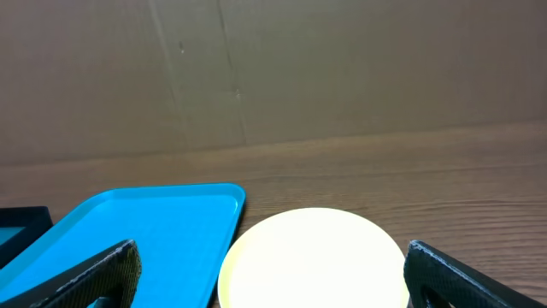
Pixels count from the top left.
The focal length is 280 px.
The camera sees the turquoise tray at (179, 219) at a depth of forty-three centimetres.
To bring the tool in line with the turquoise tray at (179, 219), nudge it left.
